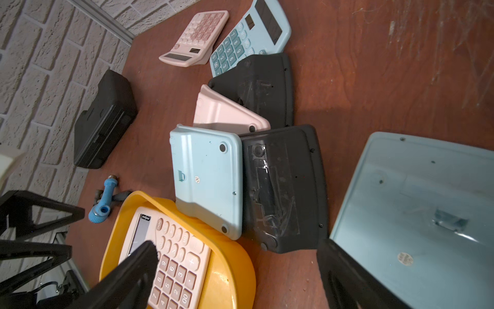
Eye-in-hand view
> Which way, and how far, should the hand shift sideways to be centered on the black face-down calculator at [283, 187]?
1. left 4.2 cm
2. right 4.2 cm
2.
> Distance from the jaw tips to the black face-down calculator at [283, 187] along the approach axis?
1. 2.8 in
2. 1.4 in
1.
